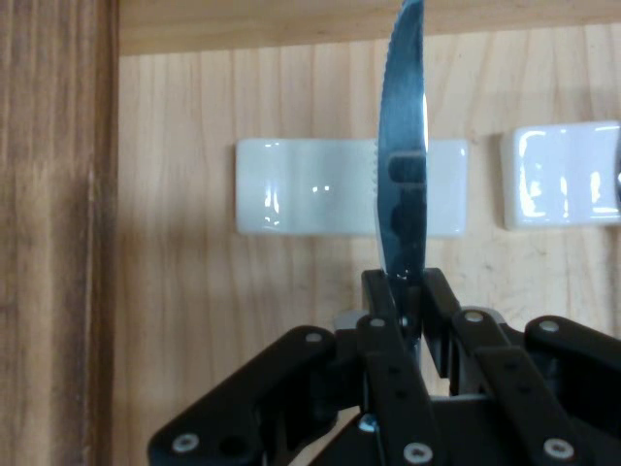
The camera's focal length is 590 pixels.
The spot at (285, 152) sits 10.3 inches from the camera.
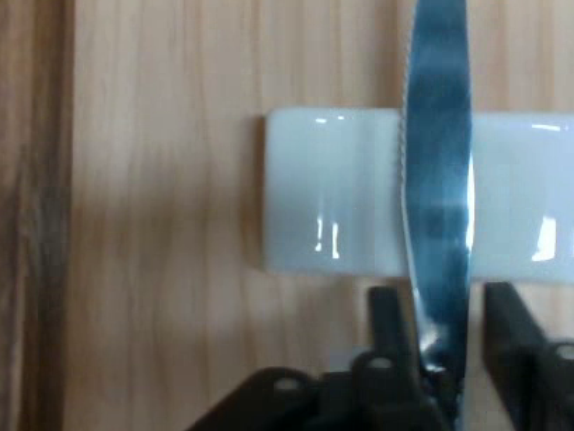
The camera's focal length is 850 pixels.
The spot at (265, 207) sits 8.6 inches from the camera.
